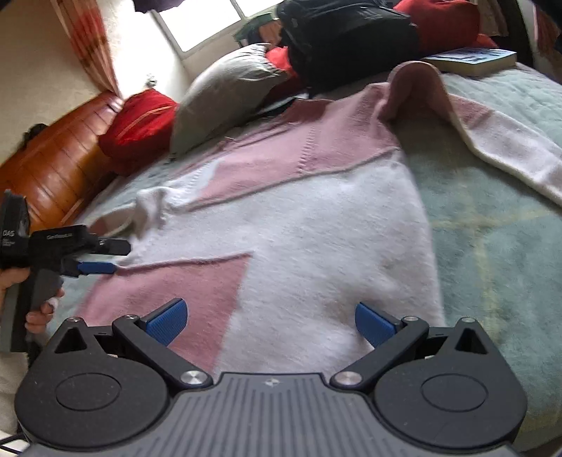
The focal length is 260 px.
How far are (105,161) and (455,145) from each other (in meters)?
1.669

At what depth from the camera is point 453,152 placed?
8.18 inches

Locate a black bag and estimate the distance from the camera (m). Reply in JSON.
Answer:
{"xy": [351, 38], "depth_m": 0.437}

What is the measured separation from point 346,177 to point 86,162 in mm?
1544

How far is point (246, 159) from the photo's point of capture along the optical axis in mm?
402

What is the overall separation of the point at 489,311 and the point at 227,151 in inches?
20.01

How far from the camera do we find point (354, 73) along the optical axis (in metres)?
0.531

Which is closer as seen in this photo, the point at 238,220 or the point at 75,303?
the point at 238,220

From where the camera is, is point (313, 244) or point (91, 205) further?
point (91, 205)

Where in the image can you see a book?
[471, 59]

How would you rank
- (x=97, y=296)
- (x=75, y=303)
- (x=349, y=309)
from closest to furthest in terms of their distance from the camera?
(x=349, y=309) < (x=97, y=296) < (x=75, y=303)

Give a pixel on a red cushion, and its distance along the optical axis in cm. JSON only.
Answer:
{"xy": [140, 123], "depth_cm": 104.7}

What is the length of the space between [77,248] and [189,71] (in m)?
2.804

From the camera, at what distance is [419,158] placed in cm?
22.5

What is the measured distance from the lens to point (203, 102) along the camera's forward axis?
2.345 ft

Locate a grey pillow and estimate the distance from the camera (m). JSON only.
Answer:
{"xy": [224, 94], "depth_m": 0.678}

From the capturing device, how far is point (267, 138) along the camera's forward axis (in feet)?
1.476

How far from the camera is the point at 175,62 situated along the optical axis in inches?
82.38

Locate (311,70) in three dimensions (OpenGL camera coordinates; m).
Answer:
(0.091, 0.414, -0.529)

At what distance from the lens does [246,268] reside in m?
0.221

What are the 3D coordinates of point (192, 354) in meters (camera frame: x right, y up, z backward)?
(-0.063, -0.087, -0.183)
